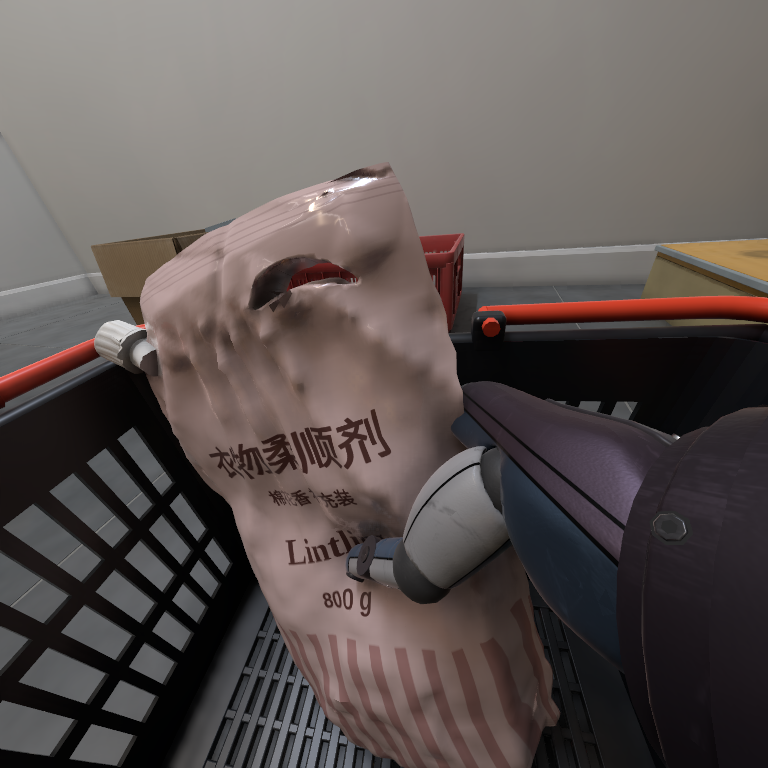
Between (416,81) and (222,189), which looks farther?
(222,189)

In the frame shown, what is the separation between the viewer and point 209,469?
0.155 meters

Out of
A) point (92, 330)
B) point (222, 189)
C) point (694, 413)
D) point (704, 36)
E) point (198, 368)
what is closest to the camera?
point (198, 368)

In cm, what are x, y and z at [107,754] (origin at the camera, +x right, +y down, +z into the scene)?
(-16.8, 22.5, 17.6)

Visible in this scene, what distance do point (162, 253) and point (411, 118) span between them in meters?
0.715

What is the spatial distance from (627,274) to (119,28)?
5.363ft

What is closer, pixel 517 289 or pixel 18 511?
pixel 18 511

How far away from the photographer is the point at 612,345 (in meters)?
0.140

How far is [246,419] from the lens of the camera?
0.416 feet

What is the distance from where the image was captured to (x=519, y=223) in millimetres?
825

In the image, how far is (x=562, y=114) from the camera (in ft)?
2.256

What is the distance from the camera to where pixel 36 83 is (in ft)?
3.327

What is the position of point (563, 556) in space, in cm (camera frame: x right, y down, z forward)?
(3.1, 2.9, 5.0)

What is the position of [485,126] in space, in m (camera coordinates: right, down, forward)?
(0.258, -0.655, 0.738)

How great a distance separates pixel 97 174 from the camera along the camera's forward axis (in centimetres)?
113.6

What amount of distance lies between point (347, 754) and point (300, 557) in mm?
130

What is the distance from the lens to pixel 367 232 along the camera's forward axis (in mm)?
87

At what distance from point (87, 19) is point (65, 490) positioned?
140.8cm

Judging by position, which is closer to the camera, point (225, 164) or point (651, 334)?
point (651, 334)

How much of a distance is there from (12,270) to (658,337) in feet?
6.757

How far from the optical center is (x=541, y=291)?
2.746 feet

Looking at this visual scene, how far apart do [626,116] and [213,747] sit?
45.65 inches

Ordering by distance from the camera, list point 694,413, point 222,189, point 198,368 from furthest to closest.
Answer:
point 222,189
point 694,413
point 198,368
